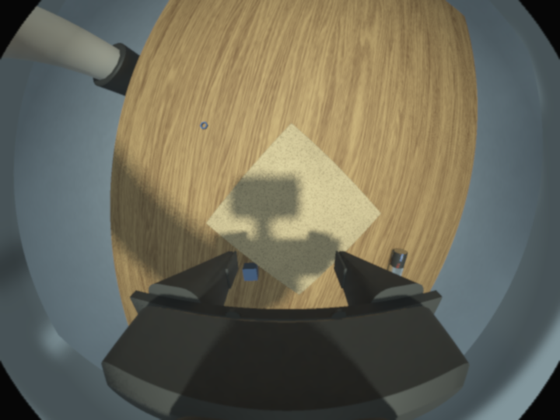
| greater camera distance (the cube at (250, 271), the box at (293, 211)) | cube |
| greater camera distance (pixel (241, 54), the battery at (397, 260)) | battery at (397, 260) |
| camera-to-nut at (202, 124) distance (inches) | 9.3 |
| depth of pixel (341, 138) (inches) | 9.7 |
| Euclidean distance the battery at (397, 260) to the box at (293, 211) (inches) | 7.7 |
